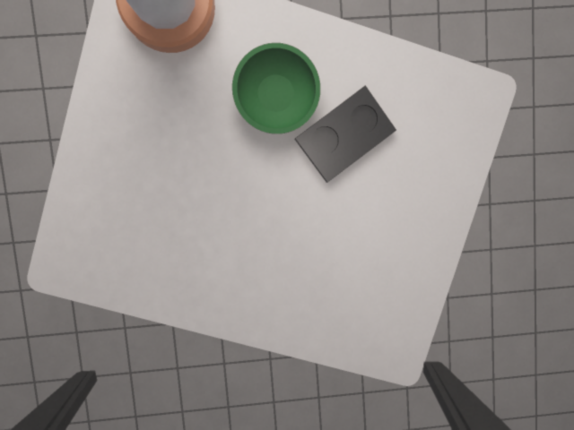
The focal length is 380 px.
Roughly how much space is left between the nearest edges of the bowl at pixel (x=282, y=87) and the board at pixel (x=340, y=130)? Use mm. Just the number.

8

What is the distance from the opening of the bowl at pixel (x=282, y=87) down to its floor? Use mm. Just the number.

21

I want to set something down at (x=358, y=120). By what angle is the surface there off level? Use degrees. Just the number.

0

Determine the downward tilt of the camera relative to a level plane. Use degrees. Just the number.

84

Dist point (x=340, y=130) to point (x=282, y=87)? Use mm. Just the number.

72

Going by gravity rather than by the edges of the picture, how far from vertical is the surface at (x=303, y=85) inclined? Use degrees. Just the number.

58

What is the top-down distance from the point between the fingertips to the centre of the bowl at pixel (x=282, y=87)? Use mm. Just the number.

150

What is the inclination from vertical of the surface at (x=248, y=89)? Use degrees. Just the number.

60

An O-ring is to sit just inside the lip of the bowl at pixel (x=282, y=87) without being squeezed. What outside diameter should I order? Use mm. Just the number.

75

